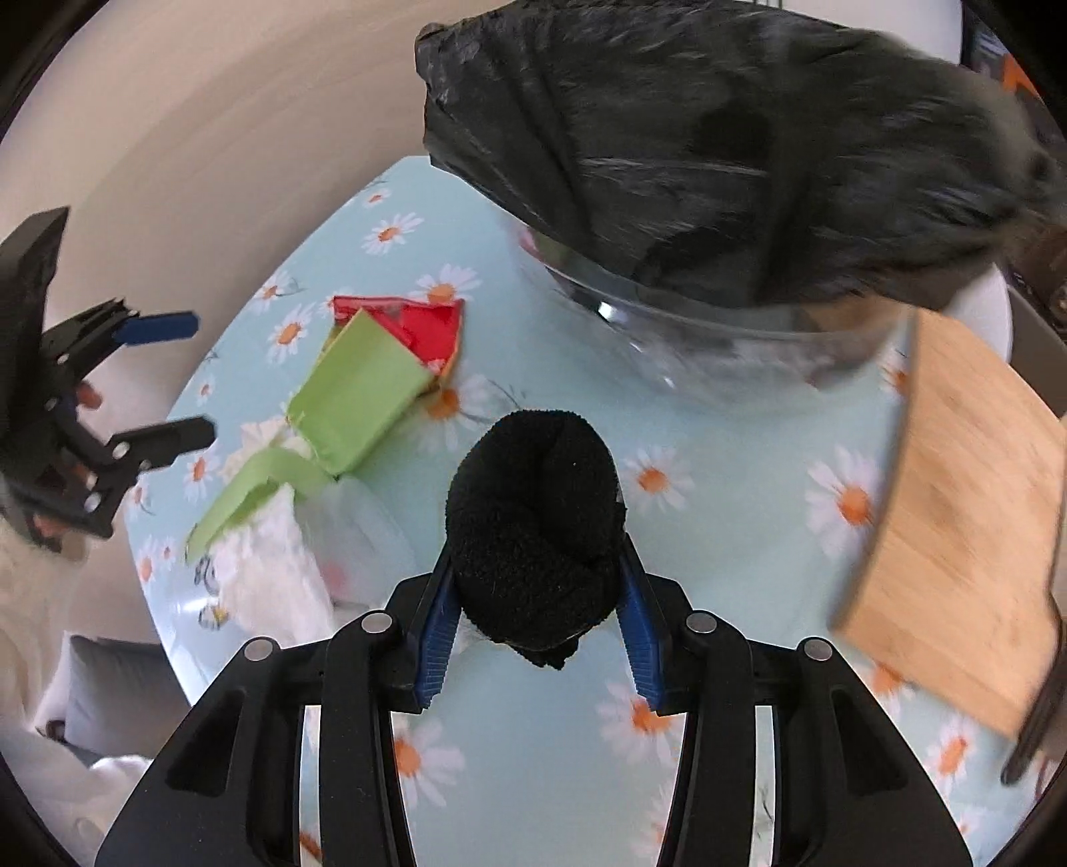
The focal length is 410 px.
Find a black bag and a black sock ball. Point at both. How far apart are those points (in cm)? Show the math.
Black bag: at (720, 151), depth ~ 6.4 cm
Black sock ball: at (535, 513), depth ~ 10.5 cm
Offset in the image plane ~ 8.9 cm
Depth offset = 10.5 - 6.4 = 4.1 cm
Distance = sqrt(offset in the image plane**2 + depth offset**2) = sqrt(8.9**2 + 4.1**2) = 9.8 cm
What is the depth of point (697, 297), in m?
0.112
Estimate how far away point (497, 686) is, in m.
0.176
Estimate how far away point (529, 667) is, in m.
0.177
